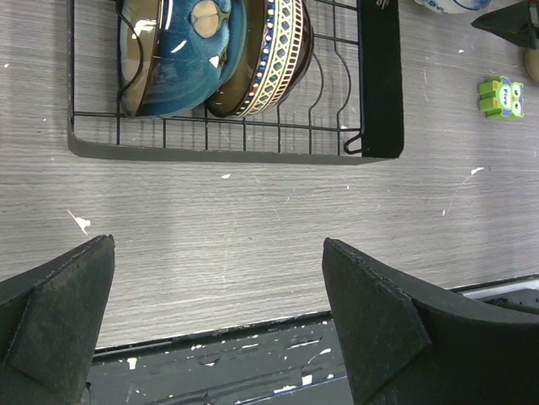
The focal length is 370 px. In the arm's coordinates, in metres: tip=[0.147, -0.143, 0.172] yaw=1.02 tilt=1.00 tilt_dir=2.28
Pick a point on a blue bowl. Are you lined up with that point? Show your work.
Blue bowl: pixel (182, 63)
Spot straight below the gripper: (134, 238)
Gap right in the image ≈ 0.001 m
Gap up in the image ≈ 0.098 m
Image right, in the arm's axes = (cos(yaw), sin(yaw)) = (cos(1.02), sin(1.02)) = (0.523, 0.852)
Image up, in the arm's axes = (-sin(yaw), cos(yaw)) = (-0.852, 0.523)
Move = gap right × image right + gap up × image up = 0.001 × (0.523, 0.852) + 0.098 × (-0.852, 0.523) = (-0.083, 0.052) m
New position = tip + move = (0.147, -0.143) + (-0.083, 0.052) = (0.064, -0.091) m
Distance to move = √((-0.083)² + 0.052²) = 0.098 m
Lined up (within 0.02 m)? 0.098 ≥ 0.02, so no
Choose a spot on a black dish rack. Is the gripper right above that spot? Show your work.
Black dish rack: pixel (274, 137)
Spot straight below the gripper: (134, 238)
Gap right in the image ≈ 0.133 m
Gap up in the image ≈ 0.097 m
Image right, in the arm's axes = (cos(yaw), sin(yaw)) = (cos(1.02), sin(1.02)) = (0.523, 0.852)
Image up, in the arm's axes = (-sin(yaw), cos(yaw)) = (-0.852, 0.523)
Move = gap right × image right + gap up × image up = 0.133 × (0.523, 0.852) + 0.097 × (-0.852, 0.523) = (-0.013, 0.164) m
New position = tip + move = (0.147, -0.143) + (-0.013, 0.164) = (0.134, 0.021) m
Distance to move = √((-0.013)² + 0.164²) = 0.165 m
Lined up (within 0.02 m)? 0.165 ≥ 0.02, so no
